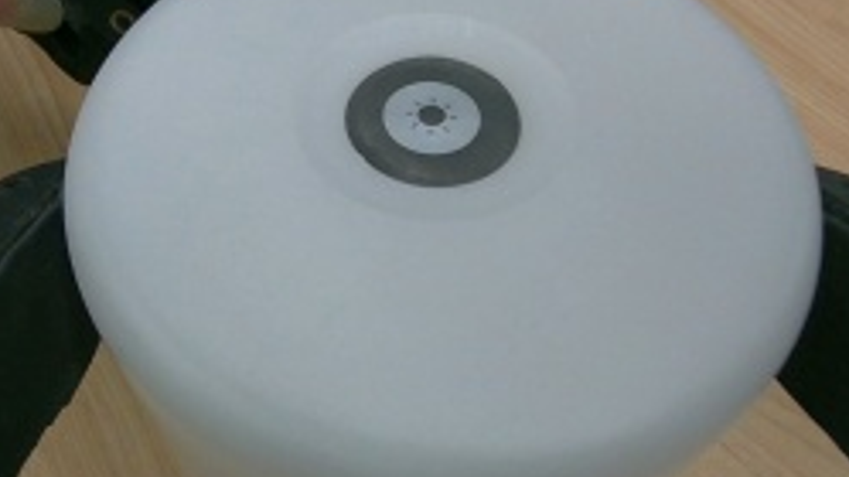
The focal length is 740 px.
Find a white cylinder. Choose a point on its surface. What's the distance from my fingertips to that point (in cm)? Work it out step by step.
Where the fingertips would meet: pixel (415, 185), depth ≈ 11.2 cm
White cylinder: pixel (444, 202), depth ≈ 6.8 cm
Forward = object depth − fingertip depth = 6.8 − 11.2 = -4.4 cm
Right of the fingertips ≈ -0.1 cm
Down from the fingertips ≈ -0.1 cm
Straight-line distance = √(forward² + right² + down²) = √((-4.4)² + (-0.1)² + (-0.1)²) = 4.4 cm
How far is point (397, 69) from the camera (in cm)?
7.8
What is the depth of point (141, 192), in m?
0.07
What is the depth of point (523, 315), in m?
0.06
